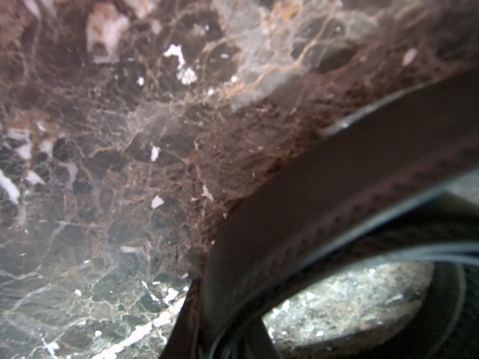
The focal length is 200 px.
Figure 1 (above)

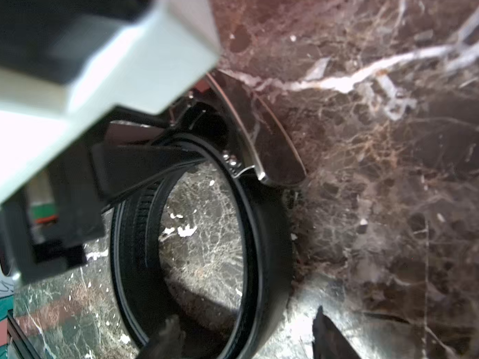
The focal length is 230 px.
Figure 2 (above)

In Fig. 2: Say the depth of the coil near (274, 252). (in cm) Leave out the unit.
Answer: 11.1
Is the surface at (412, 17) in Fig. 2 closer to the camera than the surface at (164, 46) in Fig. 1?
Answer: no
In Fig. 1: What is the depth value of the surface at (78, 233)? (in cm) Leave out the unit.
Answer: 8.3
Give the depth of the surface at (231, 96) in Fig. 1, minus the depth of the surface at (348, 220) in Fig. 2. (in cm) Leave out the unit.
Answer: -4.4
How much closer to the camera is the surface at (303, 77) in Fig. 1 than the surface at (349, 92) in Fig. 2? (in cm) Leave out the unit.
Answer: 4.8
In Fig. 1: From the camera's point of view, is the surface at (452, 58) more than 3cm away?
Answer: yes
